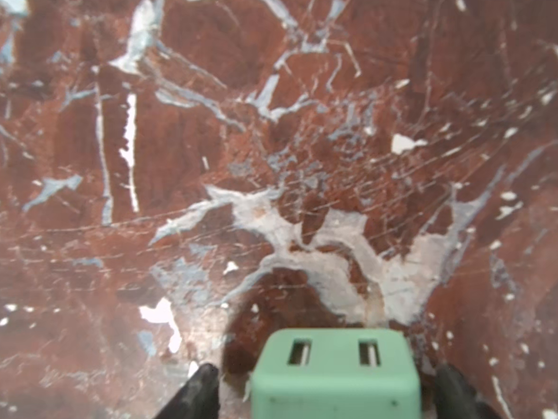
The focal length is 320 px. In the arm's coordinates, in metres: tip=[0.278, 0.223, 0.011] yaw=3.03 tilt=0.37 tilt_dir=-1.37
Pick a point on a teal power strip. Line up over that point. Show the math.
Teal power strip: at (335, 380)
Going straight down, the gripper lands at: (317, 380)
Gap right in the picture: about 0.007 m
Gap up in the picture: about 0.013 m
Picture right, in the arm's axes = (cos(yaw), sin(yaw)) = (cos(3.03), sin(3.03)) = (-0.994, 0.111)
Picture up, in the arm's axes = (-sin(yaw), cos(yaw)) = (-0.111, -0.994)
Move = gap right * picture right + gap up * picture up = 0.007 * (-0.994, 0.111) + 0.013 * (-0.111, -0.994) = (-0.008, -0.012) m
Target = tip + move = (0.278, 0.223) + (-0.008, -0.012) = (0.270, 0.211) m
Length of the move = sqrt((-0.008)^2 + (-0.012)^2) = 0.014 m
Lined up before the move (within 0.02 m)? 0.014 < 0.02, so yes
